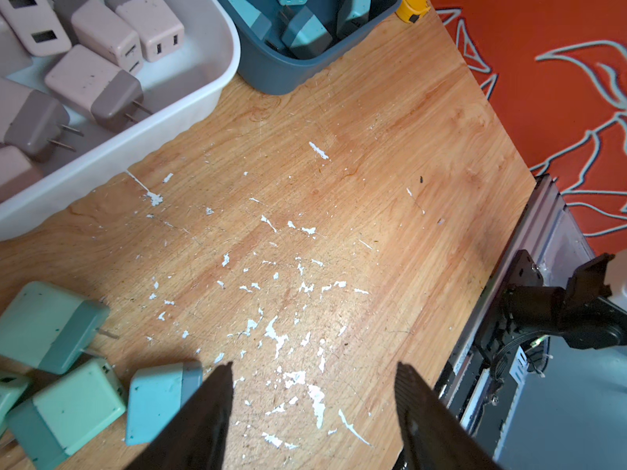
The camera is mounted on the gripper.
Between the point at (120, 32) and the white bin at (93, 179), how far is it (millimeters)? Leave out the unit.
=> 105
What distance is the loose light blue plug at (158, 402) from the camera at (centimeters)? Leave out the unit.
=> 18.5
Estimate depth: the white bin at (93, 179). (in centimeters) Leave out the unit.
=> 18.2
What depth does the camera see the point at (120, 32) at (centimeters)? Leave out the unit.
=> 19.0
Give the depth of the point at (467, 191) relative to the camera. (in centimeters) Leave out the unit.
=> 41.5
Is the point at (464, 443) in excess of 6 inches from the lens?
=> no
